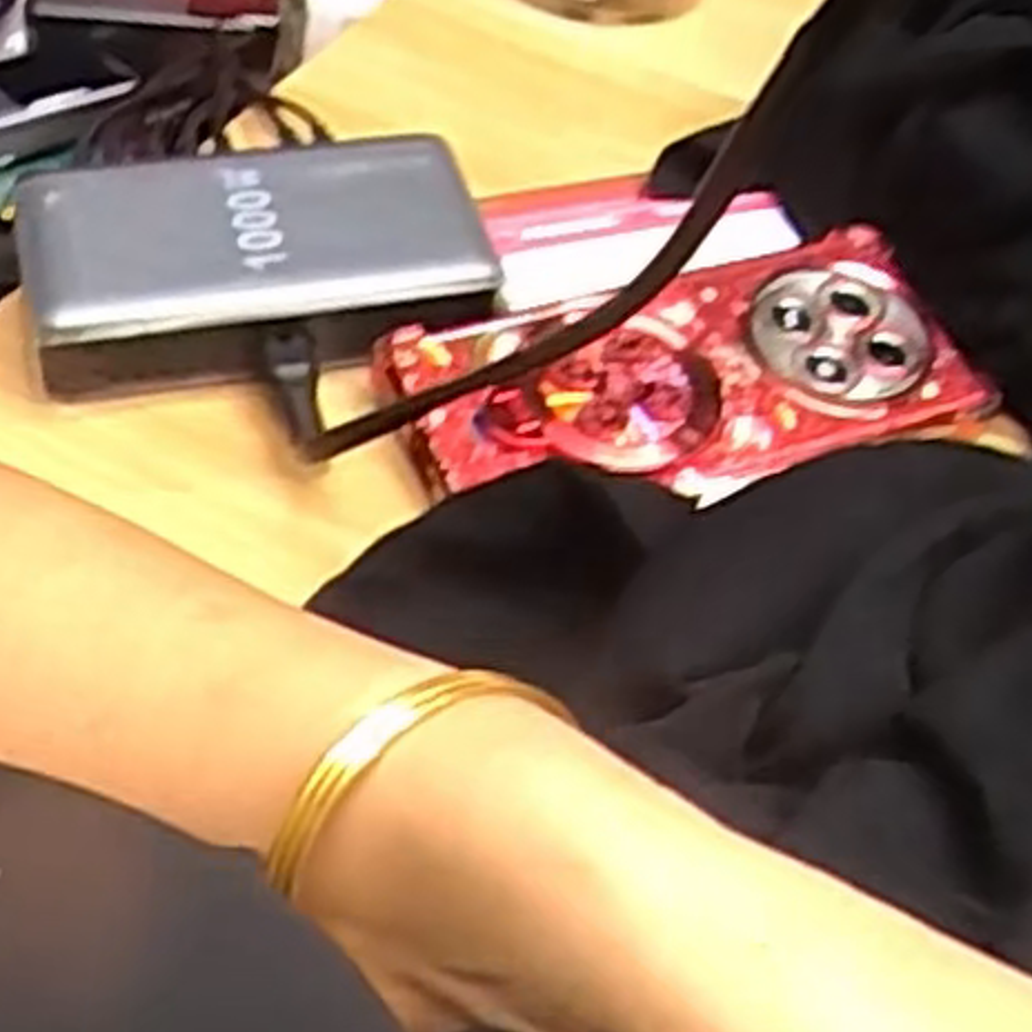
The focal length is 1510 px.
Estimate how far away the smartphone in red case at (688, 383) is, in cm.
42.0
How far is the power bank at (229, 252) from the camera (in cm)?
43.2
